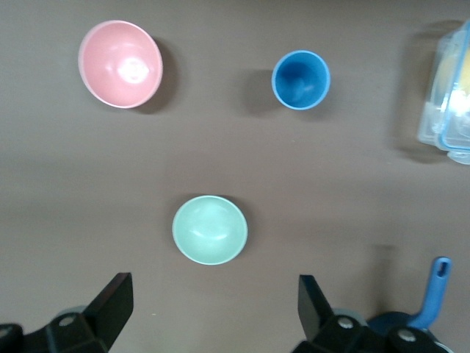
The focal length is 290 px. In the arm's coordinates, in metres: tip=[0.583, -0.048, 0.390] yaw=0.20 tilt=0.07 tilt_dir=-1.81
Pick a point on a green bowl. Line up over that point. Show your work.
Green bowl: pixel (209, 226)
Spot straight below the gripper: (235, 171)
Gap right in the picture ≈ -0.053 m
Gap up in the picture ≈ -0.111 m
Picture right, in the arm's axes = (cos(yaw), sin(yaw)) = (cos(0.20), sin(0.20)) = (0.980, 0.199)
Picture up, in the arm's axes = (-sin(yaw), cos(yaw)) = (-0.199, 0.980)
Move = gap right × picture right + gap up × picture up = -0.053 × (0.980, 0.199) + (-0.111) × (-0.199, 0.980) = (-0.030, -0.119) m
Goal = tip + move = (0.583, -0.048) + (-0.030, -0.119) = (0.553, -0.167) m
Length of the move = √((-0.030)² + (-0.119)²) = 0.123 m
Lined up before moving (within 0.02 m)? 0.123 ≥ 0.02, so no
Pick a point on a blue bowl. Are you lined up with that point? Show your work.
Blue bowl: pixel (301, 79)
Spot straight below the gripper: (235, 171)
Gap right in the picture ≈ 0.121 m
Gap up in the picture ≈ 0.169 m
Picture right, in the arm's axes = (cos(yaw), sin(yaw)) = (cos(0.20), sin(0.20)) = (0.980, 0.199)
Picture up, in the arm's axes = (-sin(yaw), cos(yaw)) = (-0.199, 0.980)
Move = gap right × picture right + gap up × picture up = 0.121 × (0.980, 0.199) + 0.169 × (-0.199, 0.980) = (0.085, 0.190) m
Goal = tip + move = (0.583, -0.048) + (0.085, 0.190) = (0.668, 0.142) m
Length of the move = √(0.085² + 0.190²) = 0.208 m
Lined up (within 0.02 m)? 0.208 ≥ 0.02, so no
